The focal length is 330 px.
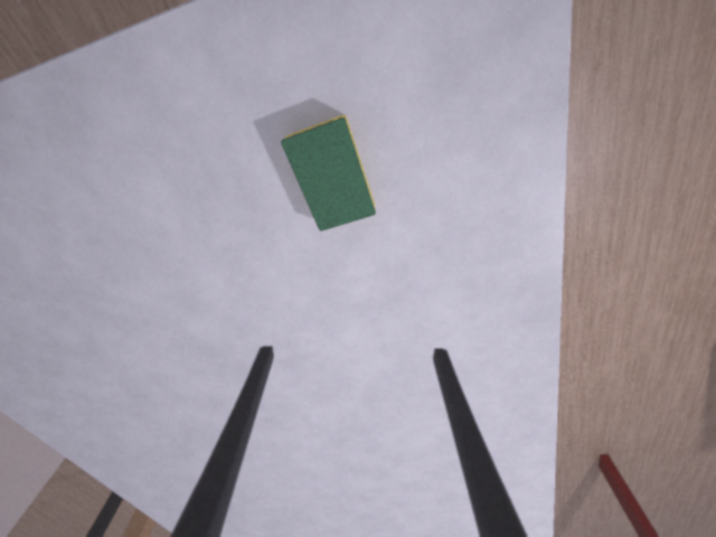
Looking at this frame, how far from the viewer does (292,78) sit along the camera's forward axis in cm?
31.8

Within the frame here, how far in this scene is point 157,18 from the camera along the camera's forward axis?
0.295m

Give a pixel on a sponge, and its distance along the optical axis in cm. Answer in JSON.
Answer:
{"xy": [330, 172], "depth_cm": 34.0}

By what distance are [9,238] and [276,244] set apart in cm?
33.9

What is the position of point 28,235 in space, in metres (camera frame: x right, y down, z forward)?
(-0.414, -0.041, 0.415)

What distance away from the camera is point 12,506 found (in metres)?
1.559

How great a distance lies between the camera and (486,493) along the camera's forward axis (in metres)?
0.083

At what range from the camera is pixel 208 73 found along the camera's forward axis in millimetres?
317

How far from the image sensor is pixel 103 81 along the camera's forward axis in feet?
1.057

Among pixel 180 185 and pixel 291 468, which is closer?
pixel 180 185

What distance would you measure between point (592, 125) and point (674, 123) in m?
0.267

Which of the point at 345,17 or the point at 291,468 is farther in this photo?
the point at 291,468

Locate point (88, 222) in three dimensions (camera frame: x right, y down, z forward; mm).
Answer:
(-329, -57, 404)

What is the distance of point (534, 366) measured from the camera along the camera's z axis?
1.723 feet

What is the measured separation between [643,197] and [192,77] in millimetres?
1542

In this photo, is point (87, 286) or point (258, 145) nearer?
point (258, 145)

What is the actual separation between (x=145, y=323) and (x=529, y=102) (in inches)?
22.35

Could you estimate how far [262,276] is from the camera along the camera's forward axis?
442mm
